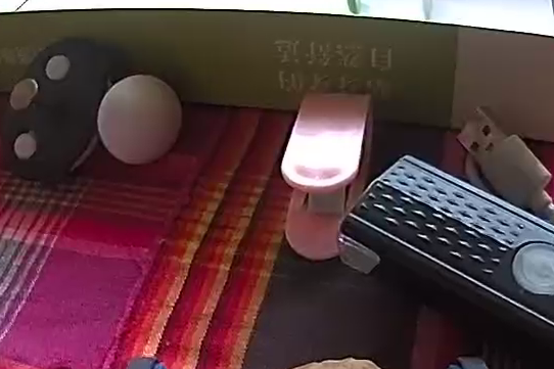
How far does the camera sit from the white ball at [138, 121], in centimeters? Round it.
about 17 cm
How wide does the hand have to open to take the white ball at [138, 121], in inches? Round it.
about 1 in
